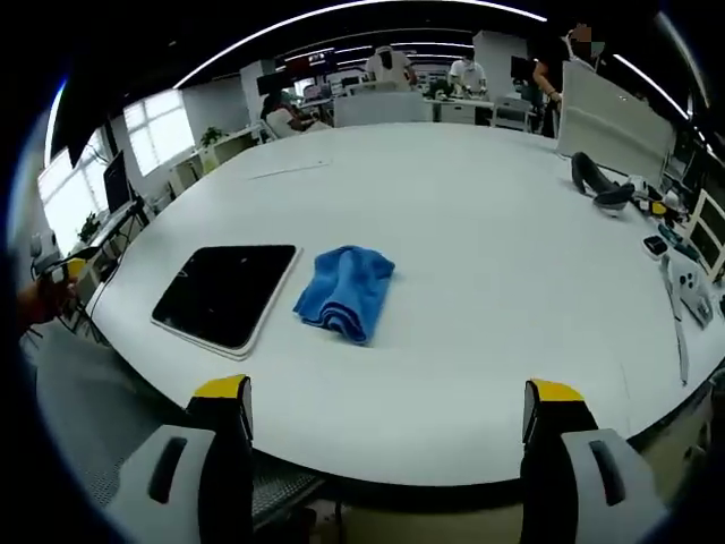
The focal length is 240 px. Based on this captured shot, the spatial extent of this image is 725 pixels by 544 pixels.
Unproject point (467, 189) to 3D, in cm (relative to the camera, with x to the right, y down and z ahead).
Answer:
(16.2, -15.1, 37.6)

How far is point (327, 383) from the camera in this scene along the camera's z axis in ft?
0.56

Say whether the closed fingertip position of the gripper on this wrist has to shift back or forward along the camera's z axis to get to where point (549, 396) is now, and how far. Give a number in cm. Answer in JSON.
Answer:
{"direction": "back", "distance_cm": 5.6}

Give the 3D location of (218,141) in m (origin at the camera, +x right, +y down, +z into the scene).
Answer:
(-2.878, -2.481, 3.142)

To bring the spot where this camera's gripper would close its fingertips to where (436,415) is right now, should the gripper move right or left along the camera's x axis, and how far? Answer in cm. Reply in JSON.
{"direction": "right", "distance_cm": 3.3}

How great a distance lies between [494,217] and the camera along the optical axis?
310mm

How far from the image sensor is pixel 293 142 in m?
0.90

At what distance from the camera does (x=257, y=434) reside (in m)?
0.14

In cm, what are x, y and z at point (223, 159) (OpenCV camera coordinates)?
(-248.7, -192.6, 299.3)

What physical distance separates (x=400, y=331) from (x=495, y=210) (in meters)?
0.25

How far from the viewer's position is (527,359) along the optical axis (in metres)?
0.16

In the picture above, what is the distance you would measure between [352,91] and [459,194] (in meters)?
1.78

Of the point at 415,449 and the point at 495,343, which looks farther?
the point at 495,343

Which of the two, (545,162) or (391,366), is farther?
(545,162)

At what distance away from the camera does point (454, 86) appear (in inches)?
96.12

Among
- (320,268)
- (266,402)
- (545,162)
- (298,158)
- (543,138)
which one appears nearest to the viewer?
(266,402)

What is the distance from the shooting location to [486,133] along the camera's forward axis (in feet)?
2.41

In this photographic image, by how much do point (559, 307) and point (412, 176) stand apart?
35.4 centimetres

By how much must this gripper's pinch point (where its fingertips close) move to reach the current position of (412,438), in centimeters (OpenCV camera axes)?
(1.5, 5.7, 0.8)

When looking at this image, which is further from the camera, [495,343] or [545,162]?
[545,162]

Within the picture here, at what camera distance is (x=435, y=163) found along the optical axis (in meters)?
0.48

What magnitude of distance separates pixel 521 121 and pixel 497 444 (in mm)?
3374

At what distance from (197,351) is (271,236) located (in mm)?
201

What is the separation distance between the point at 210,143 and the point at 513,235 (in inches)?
195.00

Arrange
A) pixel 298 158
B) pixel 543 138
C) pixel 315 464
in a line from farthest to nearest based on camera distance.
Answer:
pixel 543 138 → pixel 298 158 → pixel 315 464

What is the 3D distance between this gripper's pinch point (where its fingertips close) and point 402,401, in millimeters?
48

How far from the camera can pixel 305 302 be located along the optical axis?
219mm
